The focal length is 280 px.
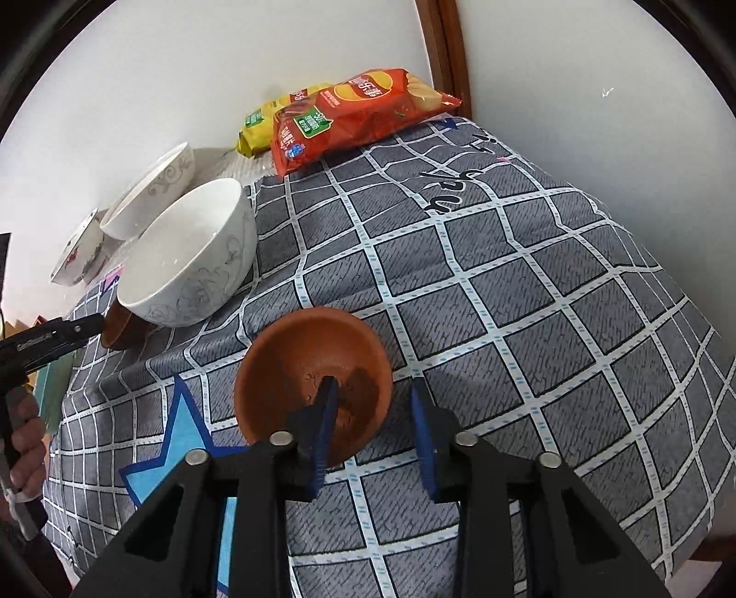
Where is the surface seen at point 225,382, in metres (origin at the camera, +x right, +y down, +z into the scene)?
(-0.089, 0.041, 0.150)

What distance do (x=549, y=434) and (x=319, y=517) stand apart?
0.107 meters

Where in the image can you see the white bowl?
[189, 257]

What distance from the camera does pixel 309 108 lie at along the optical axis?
0.757 feet

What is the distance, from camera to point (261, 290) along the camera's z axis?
0.552 feet

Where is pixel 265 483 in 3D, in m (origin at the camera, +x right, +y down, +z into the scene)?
(-0.027, 0.042, 0.058)

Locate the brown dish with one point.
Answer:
[117,329]

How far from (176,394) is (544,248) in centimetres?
25.5

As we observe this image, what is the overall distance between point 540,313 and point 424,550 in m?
0.124

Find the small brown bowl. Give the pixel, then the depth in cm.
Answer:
(313, 368), 13.2 cm

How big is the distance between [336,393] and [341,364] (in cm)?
2.0

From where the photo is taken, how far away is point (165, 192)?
277 millimetres

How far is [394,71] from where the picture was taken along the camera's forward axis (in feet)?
0.745

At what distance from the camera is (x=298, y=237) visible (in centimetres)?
19.9

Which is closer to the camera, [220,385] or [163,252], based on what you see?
[220,385]

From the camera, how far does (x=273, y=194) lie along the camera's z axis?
0.777 feet

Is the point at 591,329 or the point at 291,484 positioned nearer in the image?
the point at 291,484

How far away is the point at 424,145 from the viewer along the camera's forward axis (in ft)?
0.804

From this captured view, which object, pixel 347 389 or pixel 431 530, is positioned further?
pixel 347 389

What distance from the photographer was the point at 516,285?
0.138 meters
